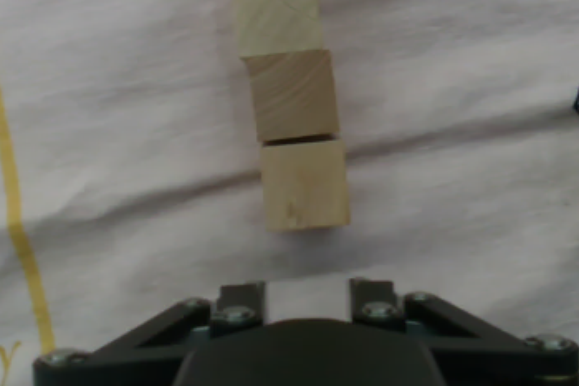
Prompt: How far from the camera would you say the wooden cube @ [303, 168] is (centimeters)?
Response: I'd say 26.3 cm.

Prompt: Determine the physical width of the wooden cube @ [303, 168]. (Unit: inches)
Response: About 1.2 in.

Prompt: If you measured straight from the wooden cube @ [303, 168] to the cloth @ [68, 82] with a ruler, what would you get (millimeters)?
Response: I'd say 99 mm.

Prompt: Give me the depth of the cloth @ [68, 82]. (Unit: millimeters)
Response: Its depth is about 288 mm.

